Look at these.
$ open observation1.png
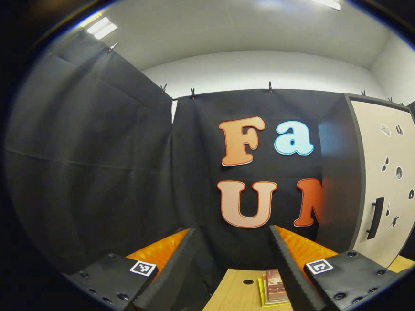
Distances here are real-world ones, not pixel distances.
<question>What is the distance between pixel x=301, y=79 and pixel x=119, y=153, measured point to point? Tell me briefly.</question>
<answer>Estimated: 52.2 inches.</answer>
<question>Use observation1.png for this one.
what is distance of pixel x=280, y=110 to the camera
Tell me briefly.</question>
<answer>The camera is 32.8 inches from pixel x=280, y=110.</answer>
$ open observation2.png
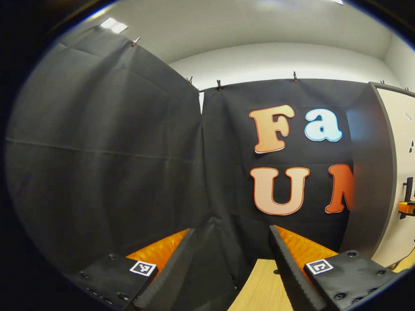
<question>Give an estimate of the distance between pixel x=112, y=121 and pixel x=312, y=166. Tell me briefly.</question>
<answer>That's roughly 36.9 inches.</answer>
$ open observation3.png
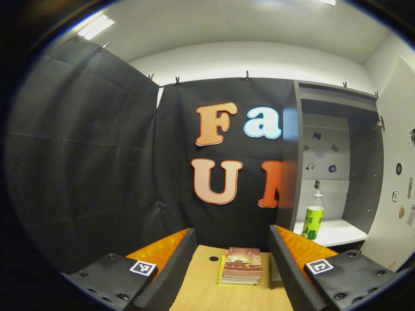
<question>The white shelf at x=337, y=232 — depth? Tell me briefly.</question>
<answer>The white shelf at x=337, y=232 sits about 14.2 inches away.</answer>
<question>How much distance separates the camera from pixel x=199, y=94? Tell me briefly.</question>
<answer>Looks like 39.8 inches.</answer>
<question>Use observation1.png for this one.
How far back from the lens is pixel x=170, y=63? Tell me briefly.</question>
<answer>Approximately 48.8 inches.</answer>
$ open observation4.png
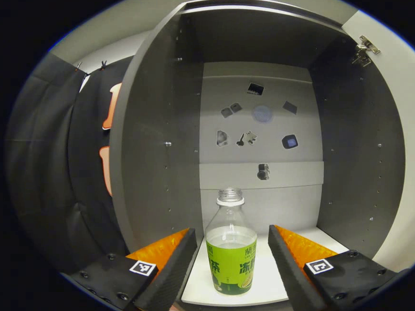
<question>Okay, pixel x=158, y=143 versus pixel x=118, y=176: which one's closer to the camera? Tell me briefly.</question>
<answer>Pretty sure it's pixel x=118, y=176.</answer>
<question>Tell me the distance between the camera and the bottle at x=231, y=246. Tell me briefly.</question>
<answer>That's 5.0 inches.</answer>
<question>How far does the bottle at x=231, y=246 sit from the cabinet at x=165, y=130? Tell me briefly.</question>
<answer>Estimated: 7.1 inches.</answer>
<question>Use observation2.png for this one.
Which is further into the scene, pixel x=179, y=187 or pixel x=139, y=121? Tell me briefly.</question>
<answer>Pixel x=179, y=187, I'd say.</answer>
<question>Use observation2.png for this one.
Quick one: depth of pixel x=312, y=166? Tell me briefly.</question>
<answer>Depth: 26.1 inches.</answer>
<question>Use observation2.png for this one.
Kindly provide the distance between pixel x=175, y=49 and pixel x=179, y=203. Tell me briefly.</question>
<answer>65.5 inches or so.</answer>
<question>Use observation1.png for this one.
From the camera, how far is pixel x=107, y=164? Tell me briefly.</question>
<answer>I'd say 21.0 inches.</answer>
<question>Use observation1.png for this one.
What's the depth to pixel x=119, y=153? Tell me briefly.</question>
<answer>Looks like 23.8 inches.</answer>
